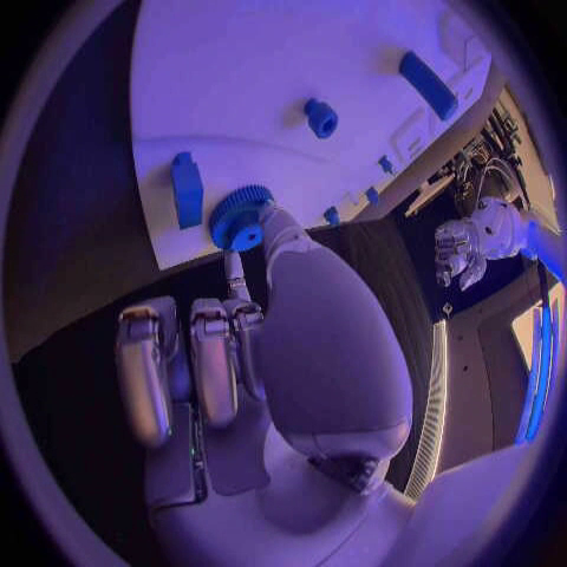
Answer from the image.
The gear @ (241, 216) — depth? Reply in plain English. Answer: 11.4 cm or so.
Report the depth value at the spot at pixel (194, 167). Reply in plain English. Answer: Roughly 5.9 cm from the viewpoint.
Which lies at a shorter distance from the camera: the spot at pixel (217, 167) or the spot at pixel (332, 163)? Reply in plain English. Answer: That would be the spot at pixel (217, 167).
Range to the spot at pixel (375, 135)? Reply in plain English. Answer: Close to 11.1 cm.
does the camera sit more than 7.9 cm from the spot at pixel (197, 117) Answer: No
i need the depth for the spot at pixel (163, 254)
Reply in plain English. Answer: About 11.1 cm from the camera.
